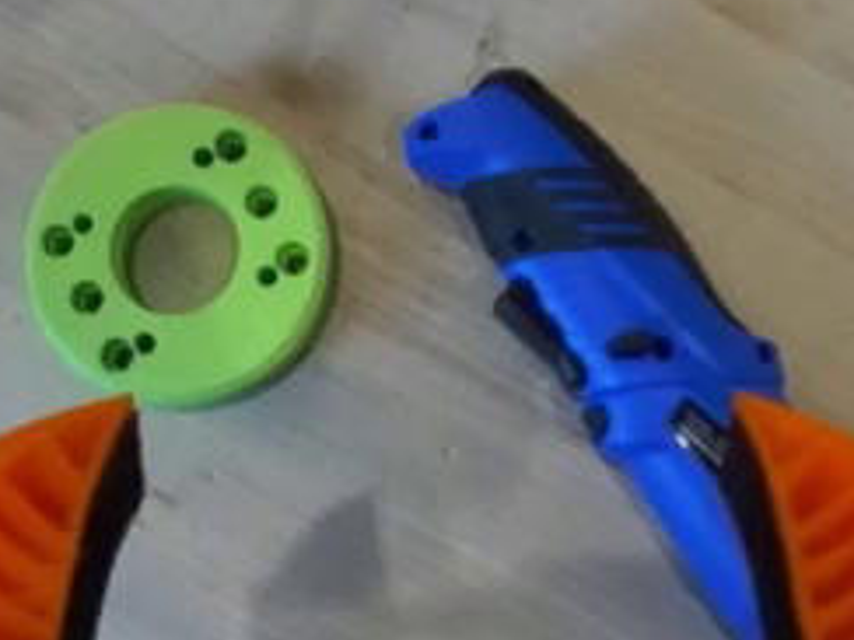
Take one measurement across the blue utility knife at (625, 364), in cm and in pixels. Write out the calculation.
True size ≈ 4.6 cm
Edges: (575, 400), (719, 300)
Apparent size = √((719 - 575)² + (400 - 300)²) = 175 px
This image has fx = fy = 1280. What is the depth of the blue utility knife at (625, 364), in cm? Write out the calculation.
Distance = focal length · true size / apparent size = 1280 · 4.6 / 175 = 33.6 cm
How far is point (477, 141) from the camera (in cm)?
34.6
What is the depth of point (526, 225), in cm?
34.1
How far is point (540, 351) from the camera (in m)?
0.352
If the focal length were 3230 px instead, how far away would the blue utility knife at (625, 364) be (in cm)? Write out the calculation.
Distance = focal length · true size / apparent size = 3230 · 4.6 / 175 = 84.9 cm
